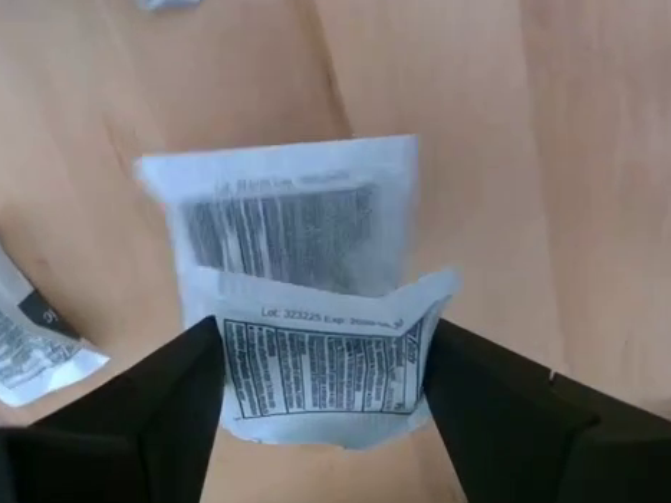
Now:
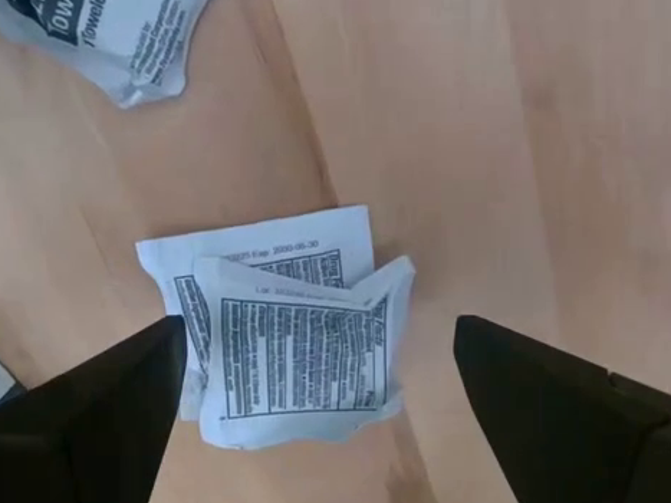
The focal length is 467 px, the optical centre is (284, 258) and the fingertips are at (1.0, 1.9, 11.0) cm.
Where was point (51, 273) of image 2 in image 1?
[70, 182]
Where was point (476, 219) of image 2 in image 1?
[476, 139]
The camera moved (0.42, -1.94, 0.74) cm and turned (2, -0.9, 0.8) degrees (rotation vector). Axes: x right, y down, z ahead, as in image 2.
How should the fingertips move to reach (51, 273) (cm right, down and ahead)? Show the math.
In image 1: (70, 182)
Lens distortion: small
Without the rotation = (70, 182) rotated by (-2, 0.9, -0.8) degrees = (79, 202)
Shift in y = 202 - 273 = -71 px
Pixels from centre = 202 - 258 = -56 px
Depth = (focal length * move down - pixels from centre * move ahead) / shift = (467 * (-1.94) - (-56) * 0.74) / (-71) = (-905.98 - (-41.44)) / (-71) = -864.54 / (-71) = 12.2 cm
Right of the camera = (x - centre x) * depth / focal length = (51 - 284) * 12.2 / 467 = -6.1 cm
Down from the camera = (y - centre y) * depth / focal length = (273 - 258) * 12.2 / 467 = 0.4 cm
Offset = (right, down, depth) - fingertips = (-6.1, 0.4, 12.2) - (1.0, 1.9, 11.0) = (-7.1, -1.5, 1.2) cm
Between the fingers? no
